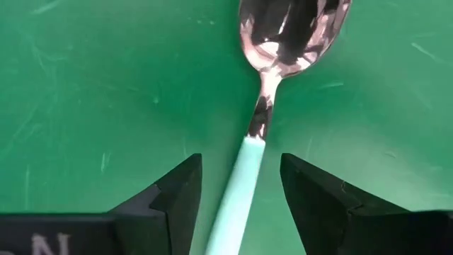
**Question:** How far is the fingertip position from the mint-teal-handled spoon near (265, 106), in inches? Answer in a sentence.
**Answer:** The distance separating the mint-teal-handled spoon near (265, 106) from the fingertips is 1.1 inches.

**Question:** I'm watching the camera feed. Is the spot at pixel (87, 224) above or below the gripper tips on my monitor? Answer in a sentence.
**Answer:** In the picture, the spot at pixel (87, 224) is below the gripper tips.

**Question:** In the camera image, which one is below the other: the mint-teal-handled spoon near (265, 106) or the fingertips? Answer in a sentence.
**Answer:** In the camera image, the fingertips are below the mint-teal-handled spoon near (265, 106).

